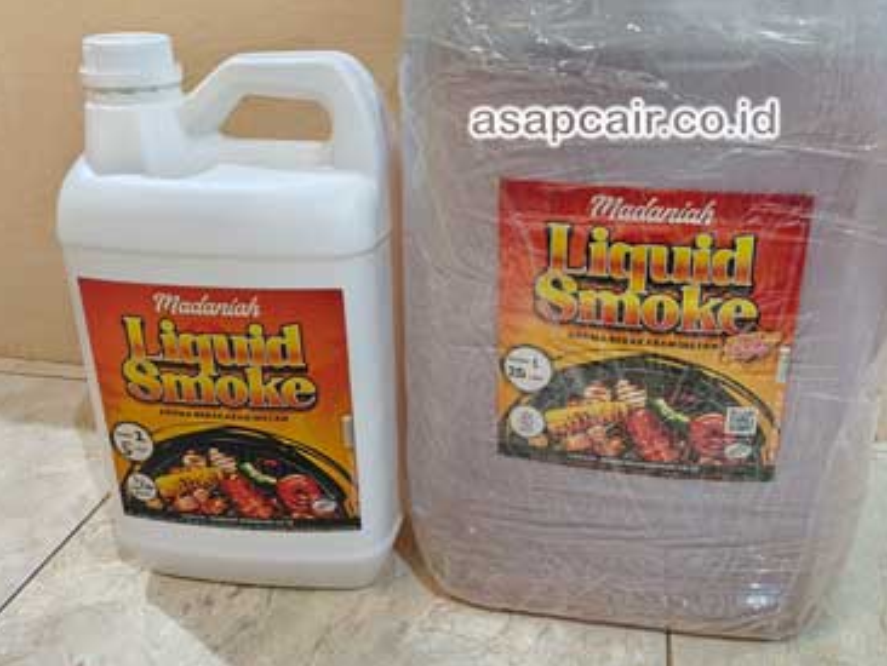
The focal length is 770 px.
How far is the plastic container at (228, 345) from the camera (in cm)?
49.0
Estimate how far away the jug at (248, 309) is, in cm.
49.0
